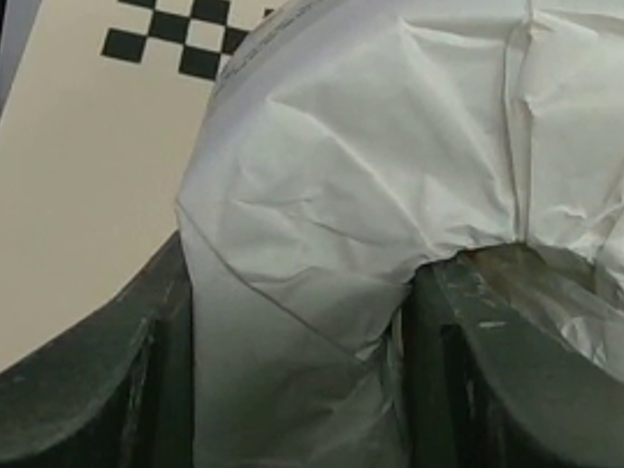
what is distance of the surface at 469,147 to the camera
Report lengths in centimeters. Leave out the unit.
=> 11.4
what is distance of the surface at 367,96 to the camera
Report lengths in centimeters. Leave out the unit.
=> 11.3
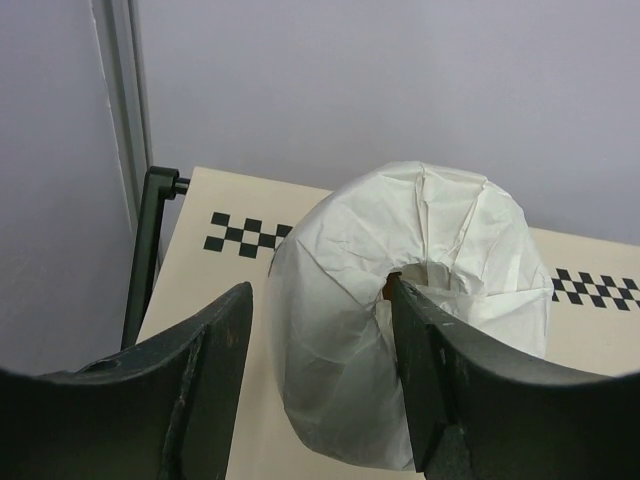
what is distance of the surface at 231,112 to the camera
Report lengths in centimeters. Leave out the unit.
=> 45.4
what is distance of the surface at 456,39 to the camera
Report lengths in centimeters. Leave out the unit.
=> 37.3
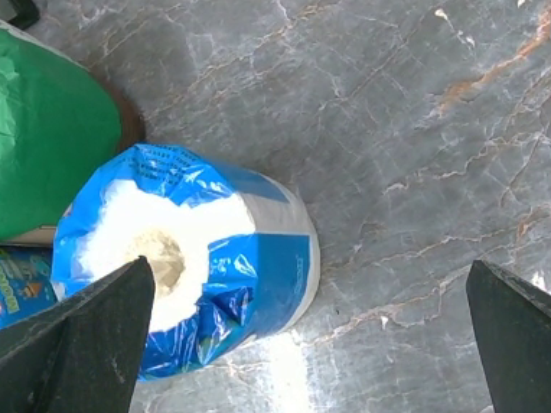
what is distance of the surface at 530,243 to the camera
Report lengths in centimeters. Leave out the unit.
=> 30.6
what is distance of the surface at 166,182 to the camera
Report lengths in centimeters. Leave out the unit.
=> 26.5
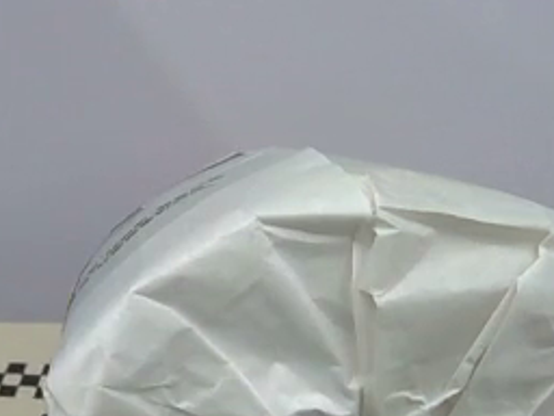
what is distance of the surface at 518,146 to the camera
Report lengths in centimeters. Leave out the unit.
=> 66.7
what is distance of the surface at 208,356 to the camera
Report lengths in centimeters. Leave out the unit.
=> 11.3
